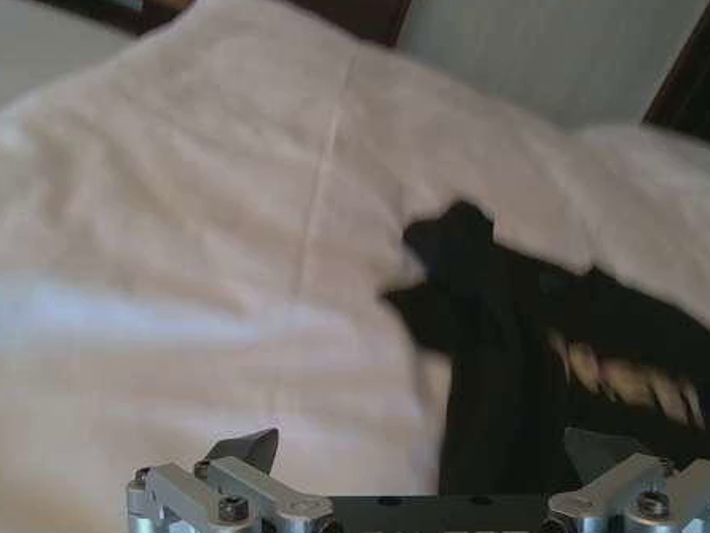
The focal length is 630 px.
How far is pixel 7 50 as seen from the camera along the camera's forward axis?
117.3cm

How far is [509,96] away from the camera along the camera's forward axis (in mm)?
3602

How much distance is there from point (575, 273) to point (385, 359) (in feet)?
1.224

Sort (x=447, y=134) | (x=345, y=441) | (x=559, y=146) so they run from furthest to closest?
(x=559, y=146) → (x=447, y=134) → (x=345, y=441)

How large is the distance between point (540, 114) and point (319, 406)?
3604mm

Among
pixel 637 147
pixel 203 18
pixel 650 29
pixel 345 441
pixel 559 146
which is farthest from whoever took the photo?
pixel 650 29

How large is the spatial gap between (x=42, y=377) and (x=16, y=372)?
0.48 inches

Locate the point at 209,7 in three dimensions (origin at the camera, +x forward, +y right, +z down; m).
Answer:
(1.311, -0.291, -0.522)

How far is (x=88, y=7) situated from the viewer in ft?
9.570

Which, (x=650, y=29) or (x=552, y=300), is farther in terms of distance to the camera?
(x=650, y=29)

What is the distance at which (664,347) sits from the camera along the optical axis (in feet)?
2.030

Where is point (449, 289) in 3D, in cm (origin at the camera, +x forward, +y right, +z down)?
(51.6, 7.8, 1.9)

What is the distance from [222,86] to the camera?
0.847m

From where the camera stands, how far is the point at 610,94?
360.8 centimetres

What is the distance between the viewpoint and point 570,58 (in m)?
3.522

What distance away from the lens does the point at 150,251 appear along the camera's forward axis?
43.2 cm

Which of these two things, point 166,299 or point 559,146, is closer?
point 166,299

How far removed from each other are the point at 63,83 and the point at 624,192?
0.897 m

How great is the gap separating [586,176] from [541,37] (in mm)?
2691

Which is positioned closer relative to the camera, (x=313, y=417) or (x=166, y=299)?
(x=313, y=417)

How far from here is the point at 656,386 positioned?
0.536 meters

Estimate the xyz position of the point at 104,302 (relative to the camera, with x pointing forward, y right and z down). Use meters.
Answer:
(0.374, -0.145, 0.021)

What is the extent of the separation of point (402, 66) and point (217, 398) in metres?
1.204
